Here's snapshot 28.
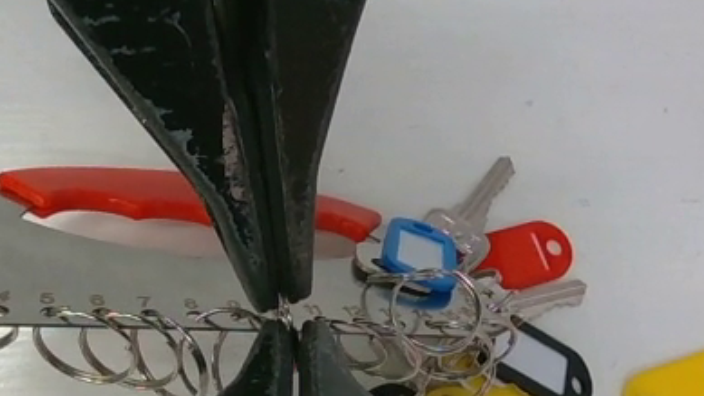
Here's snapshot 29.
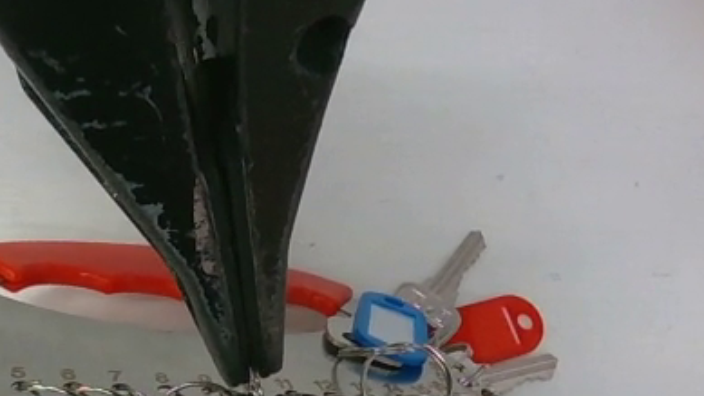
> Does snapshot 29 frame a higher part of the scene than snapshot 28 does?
yes
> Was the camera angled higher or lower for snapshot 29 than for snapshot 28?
higher
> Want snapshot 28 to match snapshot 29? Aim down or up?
up
